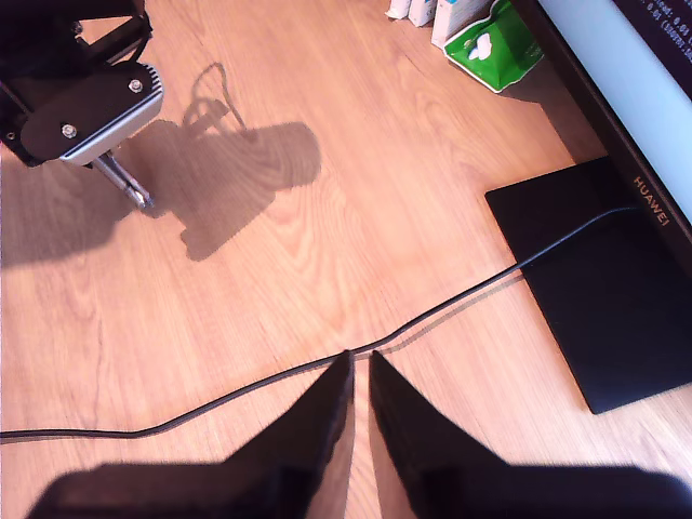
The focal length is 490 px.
Between point (488, 328) and point (65, 197), which is at greater depth?
Point (65, 197)
How far back from the lens is the pointer at (127, 183)? A rough figure will do.
16 inches
Need the closer of point (638, 128) and point (291, 136) to the camera.
Point (638, 128)
Estimate how far from the lens point (222, 229) is. A rough figure will do.
16 inches
Report the depth value at point (269, 406). A rough figure will do.
14 inches
How far does the pointer at (127, 183) sit from point (269, 406)? A rough figure will do.
8 inches
